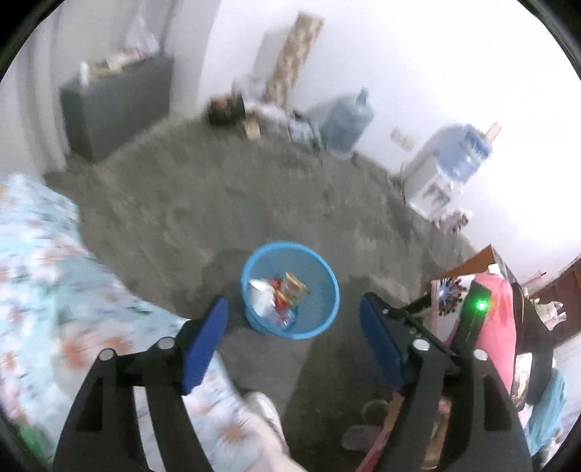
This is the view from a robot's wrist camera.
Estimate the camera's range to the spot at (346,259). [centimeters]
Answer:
92.9cm
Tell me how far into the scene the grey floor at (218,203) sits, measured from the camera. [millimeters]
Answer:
845mm
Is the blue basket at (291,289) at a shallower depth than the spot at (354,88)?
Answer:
yes
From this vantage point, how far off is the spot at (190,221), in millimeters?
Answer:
763mm
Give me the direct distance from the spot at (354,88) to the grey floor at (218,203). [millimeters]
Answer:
1135mm
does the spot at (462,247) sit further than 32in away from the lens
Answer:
yes
